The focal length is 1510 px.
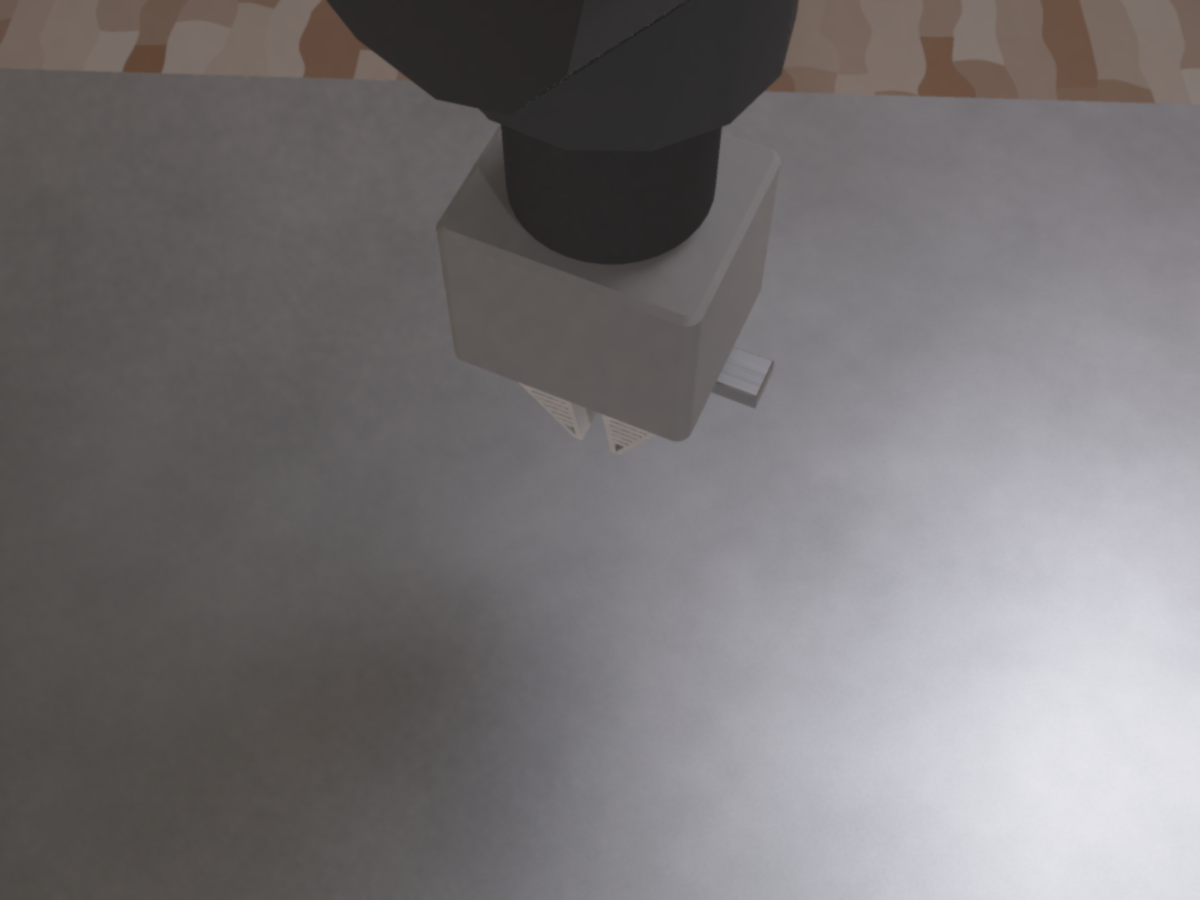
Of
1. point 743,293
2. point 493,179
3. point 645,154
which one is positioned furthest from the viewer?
point 743,293

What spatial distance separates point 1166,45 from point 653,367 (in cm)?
183.6

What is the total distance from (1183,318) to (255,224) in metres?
0.367

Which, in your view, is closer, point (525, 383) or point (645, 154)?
point (645, 154)

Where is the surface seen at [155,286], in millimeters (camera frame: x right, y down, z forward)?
(-173, -64, 587)

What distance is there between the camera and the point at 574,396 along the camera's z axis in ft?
1.272

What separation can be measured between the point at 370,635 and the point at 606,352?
0.583 ft

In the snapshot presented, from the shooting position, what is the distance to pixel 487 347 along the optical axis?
386 mm

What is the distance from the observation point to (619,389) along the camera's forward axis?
375 mm

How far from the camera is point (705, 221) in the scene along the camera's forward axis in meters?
0.354

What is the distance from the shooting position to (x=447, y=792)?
467mm

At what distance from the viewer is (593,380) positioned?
377 mm

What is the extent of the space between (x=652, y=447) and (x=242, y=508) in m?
0.147

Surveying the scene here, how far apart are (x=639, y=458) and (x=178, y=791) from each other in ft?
0.631

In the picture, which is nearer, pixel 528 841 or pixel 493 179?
pixel 493 179

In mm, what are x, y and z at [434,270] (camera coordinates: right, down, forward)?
(-65, -71, 593)

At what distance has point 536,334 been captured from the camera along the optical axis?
371 millimetres

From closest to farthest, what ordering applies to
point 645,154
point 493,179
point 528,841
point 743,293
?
point 645,154
point 493,179
point 743,293
point 528,841

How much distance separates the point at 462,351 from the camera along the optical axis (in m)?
0.393

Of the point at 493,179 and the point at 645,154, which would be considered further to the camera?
the point at 493,179

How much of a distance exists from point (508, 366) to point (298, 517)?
0.165 m

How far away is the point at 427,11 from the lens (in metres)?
0.248

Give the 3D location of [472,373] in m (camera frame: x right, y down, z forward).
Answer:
(-0.048, -0.029, 0.564)
